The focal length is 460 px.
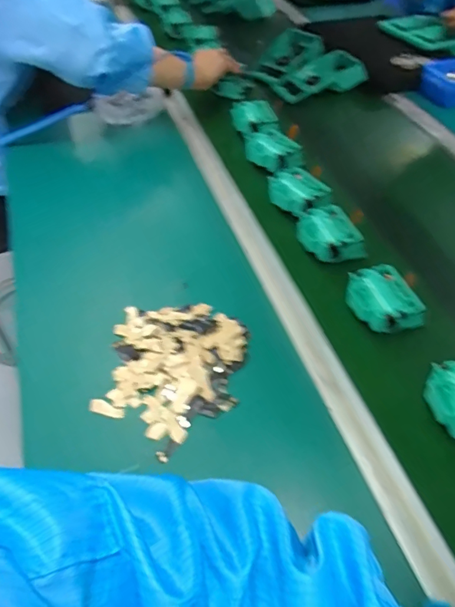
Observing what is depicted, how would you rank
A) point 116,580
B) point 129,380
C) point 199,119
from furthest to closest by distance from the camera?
1. point 199,119
2. point 129,380
3. point 116,580

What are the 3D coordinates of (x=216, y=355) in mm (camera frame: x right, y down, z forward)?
(-13, 56, 499)

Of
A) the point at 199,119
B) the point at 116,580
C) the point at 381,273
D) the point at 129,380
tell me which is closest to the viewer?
the point at 116,580

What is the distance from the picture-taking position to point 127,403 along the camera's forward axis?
47.1 cm

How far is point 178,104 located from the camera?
895 mm

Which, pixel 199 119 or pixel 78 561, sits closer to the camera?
pixel 78 561

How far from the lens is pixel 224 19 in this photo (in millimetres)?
1262

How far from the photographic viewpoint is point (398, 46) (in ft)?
3.44

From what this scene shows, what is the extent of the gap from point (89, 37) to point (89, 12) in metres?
0.06

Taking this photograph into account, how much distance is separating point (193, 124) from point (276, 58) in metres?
0.29

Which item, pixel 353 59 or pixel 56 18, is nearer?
pixel 56 18

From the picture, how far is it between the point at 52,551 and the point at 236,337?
317 millimetres

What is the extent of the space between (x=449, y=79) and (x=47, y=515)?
3.449ft

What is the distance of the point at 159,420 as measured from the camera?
45.9 centimetres

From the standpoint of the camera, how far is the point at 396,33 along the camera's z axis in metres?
1.07

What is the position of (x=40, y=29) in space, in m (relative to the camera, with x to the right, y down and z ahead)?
(-0.273, -0.401, 0.665)

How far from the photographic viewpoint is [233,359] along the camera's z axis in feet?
1.64

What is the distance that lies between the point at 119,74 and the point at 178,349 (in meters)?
0.48

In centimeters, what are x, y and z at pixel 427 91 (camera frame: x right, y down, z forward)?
(40.6, -43.1, 92.4)

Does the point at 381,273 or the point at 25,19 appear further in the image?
the point at 25,19

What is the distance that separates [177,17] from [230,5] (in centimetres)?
18.4

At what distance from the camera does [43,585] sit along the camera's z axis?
21.0cm

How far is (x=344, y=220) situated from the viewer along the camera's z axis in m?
0.62
